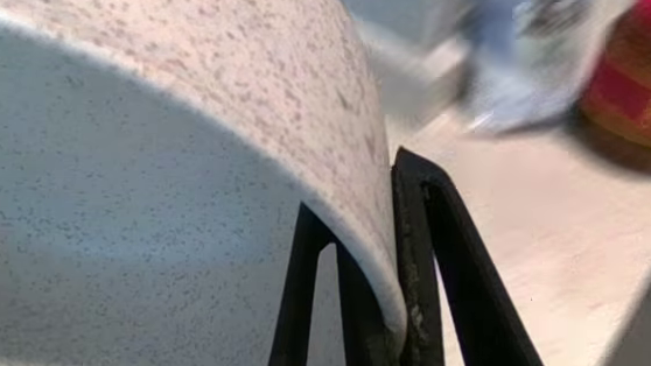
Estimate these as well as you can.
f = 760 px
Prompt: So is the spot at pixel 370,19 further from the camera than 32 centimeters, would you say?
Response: yes

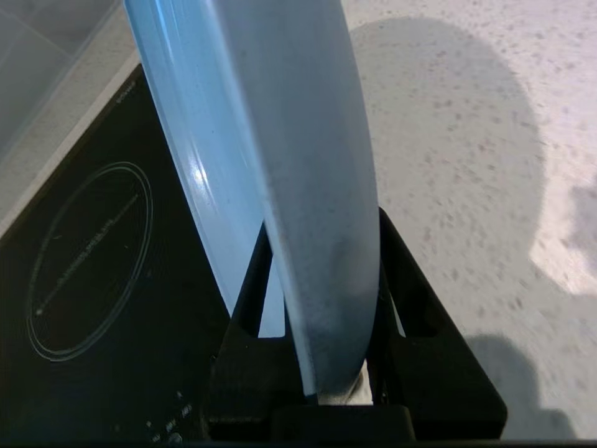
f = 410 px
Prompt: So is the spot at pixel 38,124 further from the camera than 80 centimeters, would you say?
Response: no

